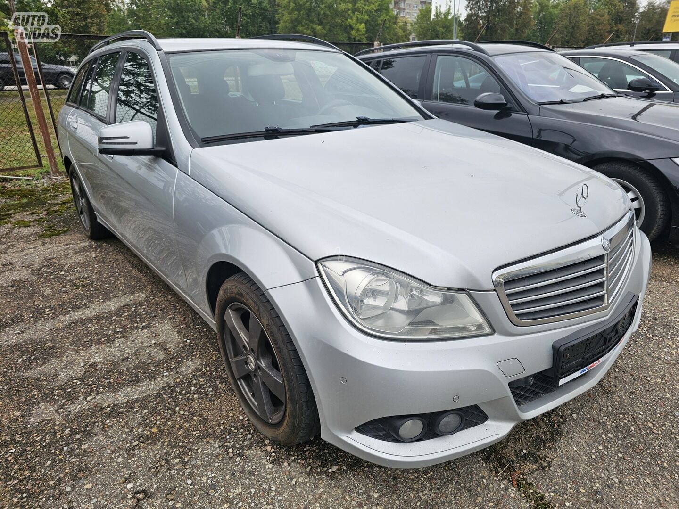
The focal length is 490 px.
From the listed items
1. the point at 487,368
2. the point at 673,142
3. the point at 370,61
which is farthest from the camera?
the point at 370,61

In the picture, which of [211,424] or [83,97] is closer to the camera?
[211,424]

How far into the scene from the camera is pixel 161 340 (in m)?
2.95

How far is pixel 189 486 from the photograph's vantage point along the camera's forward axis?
191 centimetres

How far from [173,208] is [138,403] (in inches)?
38.3

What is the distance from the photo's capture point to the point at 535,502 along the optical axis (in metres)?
1.80

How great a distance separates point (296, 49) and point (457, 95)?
222 cm

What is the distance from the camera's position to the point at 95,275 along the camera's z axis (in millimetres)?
3867

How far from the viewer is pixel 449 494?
1854 millimetres

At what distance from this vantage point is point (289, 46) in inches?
132

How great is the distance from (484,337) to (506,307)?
0.41 feet

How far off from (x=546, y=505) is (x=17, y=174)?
788 centimetres

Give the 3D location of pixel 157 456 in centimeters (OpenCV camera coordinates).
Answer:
(-76, 85, 206)

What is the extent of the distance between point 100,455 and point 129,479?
22 cm

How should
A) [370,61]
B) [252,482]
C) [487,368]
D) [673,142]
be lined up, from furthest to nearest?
[370,61], [673,142], [252,482], [487,368]

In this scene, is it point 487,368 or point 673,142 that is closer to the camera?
point 487,368

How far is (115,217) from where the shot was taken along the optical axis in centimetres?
346

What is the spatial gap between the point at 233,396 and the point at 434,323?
1.28 metres

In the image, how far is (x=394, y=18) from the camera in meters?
75.3

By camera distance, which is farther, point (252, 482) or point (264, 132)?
point (264, 132)

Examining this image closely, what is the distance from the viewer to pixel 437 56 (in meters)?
5.18

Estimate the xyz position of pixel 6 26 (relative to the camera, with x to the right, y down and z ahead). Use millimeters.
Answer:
(-7294, -5002, 10750)

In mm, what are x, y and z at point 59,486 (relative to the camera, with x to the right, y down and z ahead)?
(-1104, 916, 1937)
